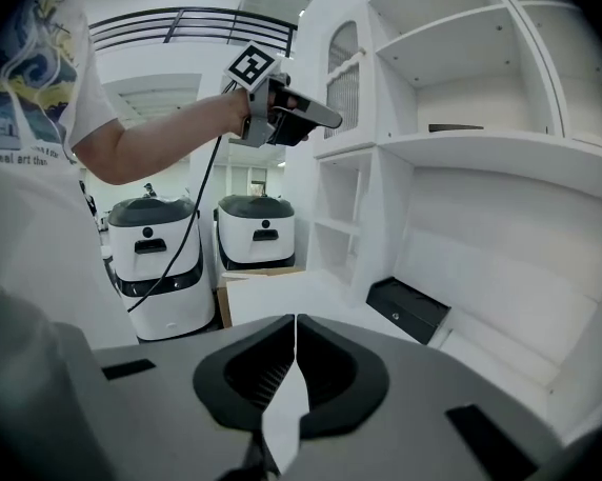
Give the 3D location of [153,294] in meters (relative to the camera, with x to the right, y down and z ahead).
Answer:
(-0.757, 0.276, 0.615)

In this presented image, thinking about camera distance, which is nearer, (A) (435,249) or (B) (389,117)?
(B) (389,117)

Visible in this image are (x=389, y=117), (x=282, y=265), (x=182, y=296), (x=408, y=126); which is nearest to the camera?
(x=389, y=117)

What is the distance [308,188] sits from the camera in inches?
44.56

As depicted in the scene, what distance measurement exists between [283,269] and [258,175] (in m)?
4.471

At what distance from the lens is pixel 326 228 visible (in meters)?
0.661

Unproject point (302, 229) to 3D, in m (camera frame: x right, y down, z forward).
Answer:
(0.012, -0.082, 1.237)

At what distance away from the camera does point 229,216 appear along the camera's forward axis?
2.882 feet

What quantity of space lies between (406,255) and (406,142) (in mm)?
392

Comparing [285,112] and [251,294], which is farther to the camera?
[251,294]

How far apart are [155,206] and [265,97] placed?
2.527 feet

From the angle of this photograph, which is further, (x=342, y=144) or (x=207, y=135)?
(x=342, y=144)

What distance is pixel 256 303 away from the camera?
0.461 m

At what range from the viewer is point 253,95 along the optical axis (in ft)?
0.556

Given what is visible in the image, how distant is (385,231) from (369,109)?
34.3 cm

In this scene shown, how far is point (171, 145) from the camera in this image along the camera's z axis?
18.9cm

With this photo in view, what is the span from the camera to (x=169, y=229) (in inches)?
25.20

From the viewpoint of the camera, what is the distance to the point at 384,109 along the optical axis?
1.076ft

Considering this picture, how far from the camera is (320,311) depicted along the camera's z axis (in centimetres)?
45.8

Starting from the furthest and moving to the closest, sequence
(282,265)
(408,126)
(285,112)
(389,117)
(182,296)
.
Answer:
1. (282,265)
2. (182,296)
3. (408,126)
4. (389,117)
5. (285,112)

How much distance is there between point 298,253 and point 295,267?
40.9cm

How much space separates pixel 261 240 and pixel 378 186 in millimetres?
715

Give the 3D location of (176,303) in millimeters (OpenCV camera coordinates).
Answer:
(-680, 346, 702)
